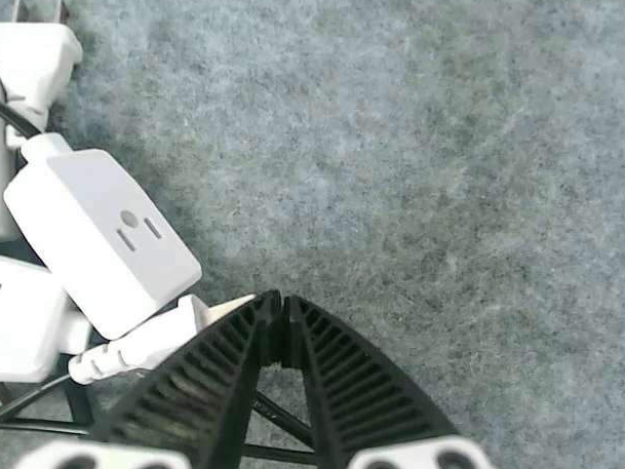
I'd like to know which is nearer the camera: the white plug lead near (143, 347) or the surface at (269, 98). white plug lead near (143, 347)
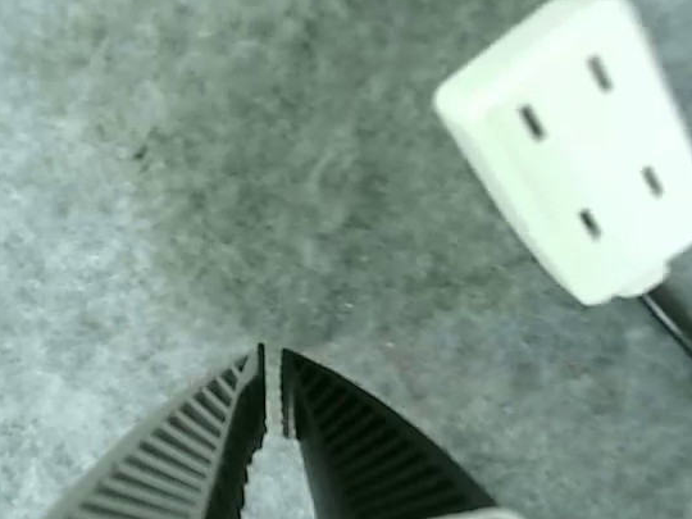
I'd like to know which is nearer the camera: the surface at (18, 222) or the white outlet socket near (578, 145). white outlet socket near (578, 145)
